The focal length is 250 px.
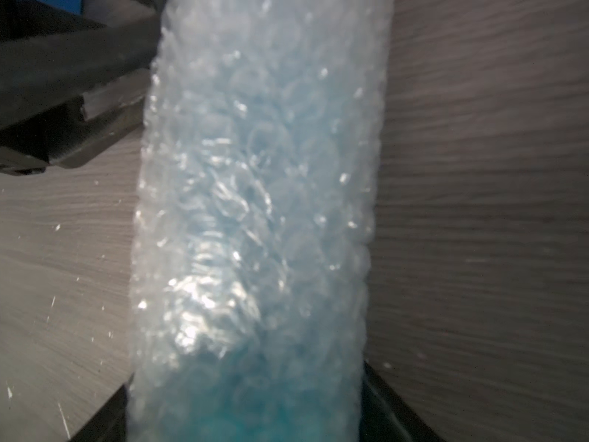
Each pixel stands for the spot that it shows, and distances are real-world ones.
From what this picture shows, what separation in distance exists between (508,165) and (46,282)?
30.2 cm

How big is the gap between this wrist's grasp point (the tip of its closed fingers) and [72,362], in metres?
0.19

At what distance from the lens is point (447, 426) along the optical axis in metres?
0.09

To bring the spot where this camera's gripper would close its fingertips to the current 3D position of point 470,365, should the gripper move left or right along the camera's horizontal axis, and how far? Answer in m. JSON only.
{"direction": "right", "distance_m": 0.068}

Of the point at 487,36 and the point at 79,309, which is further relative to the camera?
the point at 79,309

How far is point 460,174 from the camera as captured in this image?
3.44 inches

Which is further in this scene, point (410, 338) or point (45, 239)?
point (45, 239)

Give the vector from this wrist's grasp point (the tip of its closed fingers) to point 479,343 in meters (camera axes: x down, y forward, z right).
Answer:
(-0.015, -0.008, 0.070)

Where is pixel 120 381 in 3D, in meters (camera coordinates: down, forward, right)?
(0.101, 0.151, -0.118)

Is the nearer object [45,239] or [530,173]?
[530,173]

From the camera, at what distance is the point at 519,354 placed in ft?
0.27

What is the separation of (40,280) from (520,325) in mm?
310

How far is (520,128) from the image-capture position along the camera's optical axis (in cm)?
8.3

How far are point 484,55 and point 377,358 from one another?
100mm

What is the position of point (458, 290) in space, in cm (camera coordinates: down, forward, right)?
(2.1, 8.8, 5.2)

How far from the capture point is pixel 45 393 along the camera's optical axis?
187 mm

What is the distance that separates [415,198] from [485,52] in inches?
1.77

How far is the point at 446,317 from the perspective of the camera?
0.09 metres

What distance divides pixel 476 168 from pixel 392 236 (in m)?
0.03

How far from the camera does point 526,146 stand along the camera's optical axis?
0.08 metres

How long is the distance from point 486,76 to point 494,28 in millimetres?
13

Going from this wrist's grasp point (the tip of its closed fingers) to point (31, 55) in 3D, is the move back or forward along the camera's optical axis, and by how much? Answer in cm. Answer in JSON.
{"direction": "back", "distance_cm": 3.8}

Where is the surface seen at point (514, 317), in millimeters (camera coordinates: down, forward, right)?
(27, 84, 65)

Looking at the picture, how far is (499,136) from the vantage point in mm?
84

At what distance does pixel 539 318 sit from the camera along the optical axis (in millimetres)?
82
